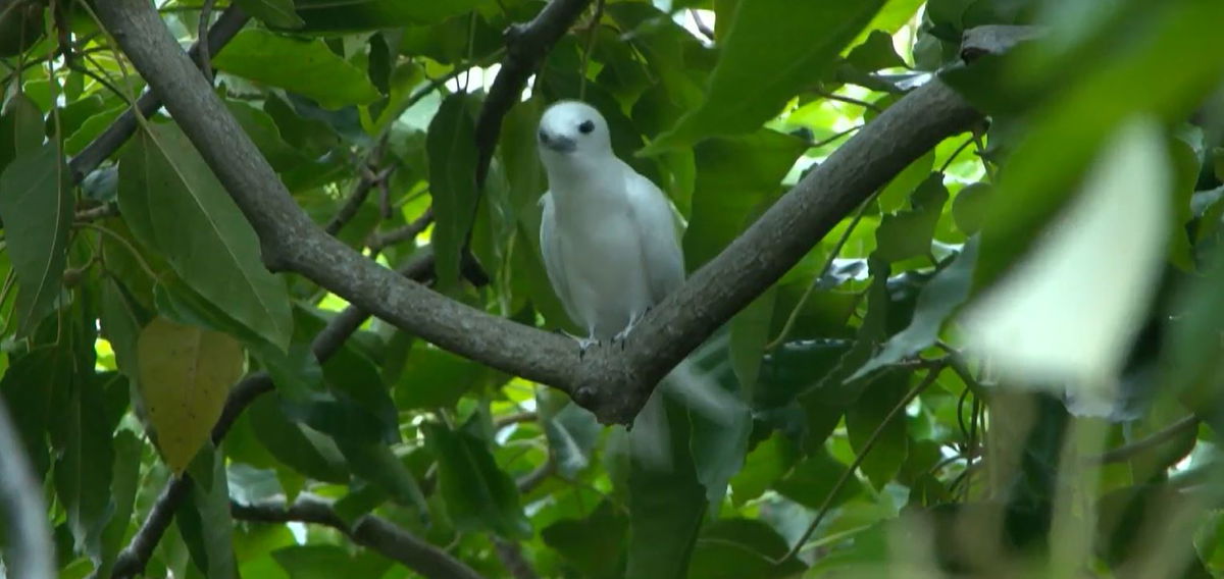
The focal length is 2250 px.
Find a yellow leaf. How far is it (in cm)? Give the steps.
Position in the image: (185, 384)
Opposite edges: (179, 471), (189, 326)
Size in pixels = sqrt((189 - 179)^2 + (471 - 326)^2) = 145 px
True size: about 10.8 cm
Distance = focal length * true size / size in pixels = 2250 * 10.8 / 145 = 167.6 cm
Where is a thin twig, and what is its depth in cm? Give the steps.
Position in the image: (857, 463)
Opposite edges: (778, 563), (937, 367)
Size in pixels = sqrt((937 - 778)^2 + (563 - 367)^2) = 252 px
True size: about 18.6 cm
Distance = focal length * true size / size in pixels = 2250 * 18.6 / 252 = 166.1 cm
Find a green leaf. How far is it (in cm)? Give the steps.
Position in the image: (200, 230)
Opposite edges: (134, 142), (288, 346)
Size in pixels = sqrt((288 - 134)^2 + (346 - 142)^2) = 256 px
True size: about 17.9 cm
Distance = focal length * true size / size in pixels = 2250 * 17.9 / 256 = 157.3 cm
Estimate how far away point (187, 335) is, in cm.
166.7
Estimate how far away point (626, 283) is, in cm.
228.6
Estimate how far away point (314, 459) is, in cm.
195.1
